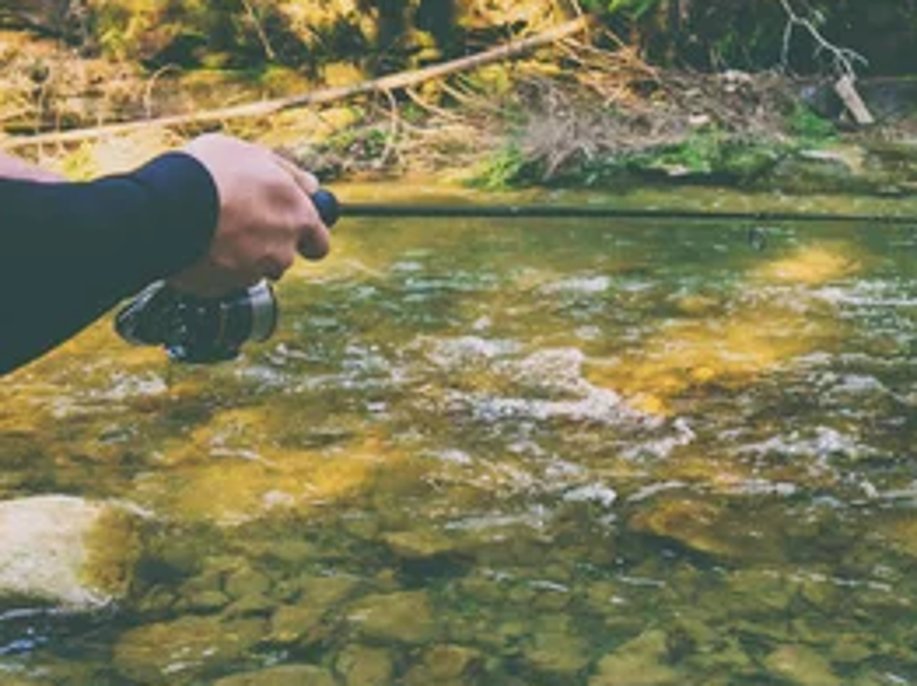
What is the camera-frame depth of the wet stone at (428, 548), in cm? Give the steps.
Edges: (384, 546), (475, 543)
Physical size across the line of sight ≈ 28.6 cm
Apparent size = √((475 - 384)² + (546 - 543)²) = 91 px
Focal length ≈ 1210 px
Depth = focal length · physical size / apparent size = 1210 · 28.6 / 91 = 380.3 cm
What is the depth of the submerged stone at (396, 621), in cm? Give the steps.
Edges: (346, 618), (434, 618)
Physical size across the line of sight ≈ 24.8 cm
Apparent size = 434 - 346 = 88 px
Depth = focal length · physical size / apparent size = 1210 · 24.8 / 88 = 341.0 cm
